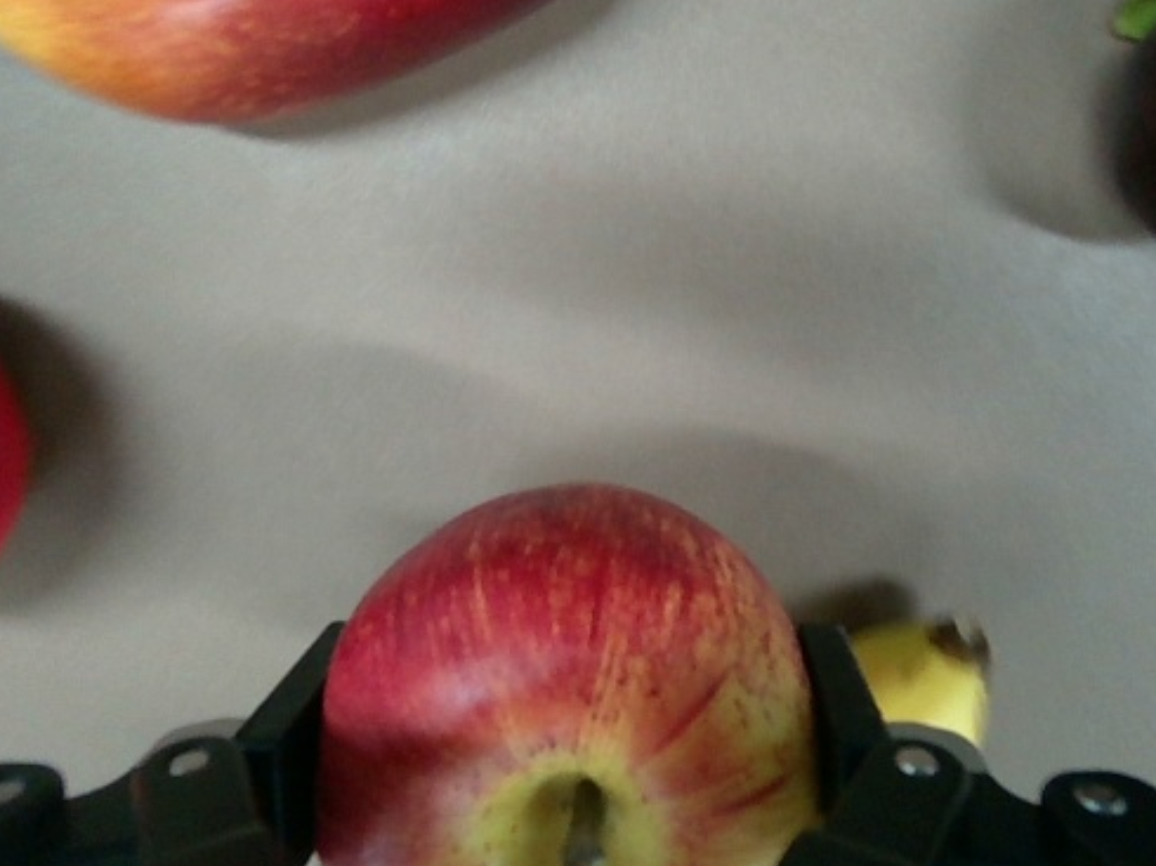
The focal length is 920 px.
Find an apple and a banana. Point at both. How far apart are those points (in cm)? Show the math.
Apple: pixel (567, 699), depth ≈ 11.1 cm
Banana: pixel (923, 664), depth ≈ 19.4 cm
Difference across the image ≈ 7.4 cm
Depth difference = 19.4 - 11.1 = 8.3 cm
Total distance = √(difference across the image² + depth difference²) = √(7.4² + 8.3²) = 11.1 cm
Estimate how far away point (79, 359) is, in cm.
20.7
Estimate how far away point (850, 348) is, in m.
0.207
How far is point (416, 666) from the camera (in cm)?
11.5
